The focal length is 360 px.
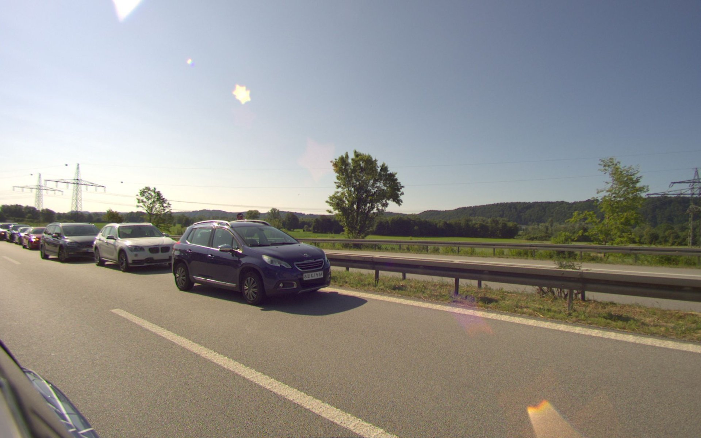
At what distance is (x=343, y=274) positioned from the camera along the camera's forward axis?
10095 millimetres

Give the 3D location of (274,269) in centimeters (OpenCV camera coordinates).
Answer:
(-123, 88, 630)

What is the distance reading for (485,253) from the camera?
22872mm

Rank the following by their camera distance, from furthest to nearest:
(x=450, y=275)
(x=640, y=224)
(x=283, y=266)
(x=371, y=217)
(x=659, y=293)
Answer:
(x=371, y=217)
(x=640, y=224)
(x=450, y=275)
(x=283, y=266)
(x=659, y=293)

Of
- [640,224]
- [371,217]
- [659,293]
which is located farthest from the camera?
[371,217]

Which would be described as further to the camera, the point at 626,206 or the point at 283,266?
the point at 626,206

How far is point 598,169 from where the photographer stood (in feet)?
68.1

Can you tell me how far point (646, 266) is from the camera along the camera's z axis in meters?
14.9

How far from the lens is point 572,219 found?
814 inches

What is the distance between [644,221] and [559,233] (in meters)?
3.80

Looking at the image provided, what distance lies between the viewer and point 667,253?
14741 mm

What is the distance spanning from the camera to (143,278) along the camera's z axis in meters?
10.2

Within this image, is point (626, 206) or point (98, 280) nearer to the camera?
point (98, 280)

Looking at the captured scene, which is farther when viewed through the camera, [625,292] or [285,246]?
[285,246]

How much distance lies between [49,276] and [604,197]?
24.9m

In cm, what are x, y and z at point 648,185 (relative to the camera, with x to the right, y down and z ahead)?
(1568, -162, 1885)

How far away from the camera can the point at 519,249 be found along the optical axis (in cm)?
1853

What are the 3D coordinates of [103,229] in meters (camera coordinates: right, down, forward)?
(-9.13, 0.44, 13.75)

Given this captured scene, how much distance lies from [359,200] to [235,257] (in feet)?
82.6

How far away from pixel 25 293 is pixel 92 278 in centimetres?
248

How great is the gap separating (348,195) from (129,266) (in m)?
20.6

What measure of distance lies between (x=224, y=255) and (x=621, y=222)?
802 inches

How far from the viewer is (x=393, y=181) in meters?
31.7
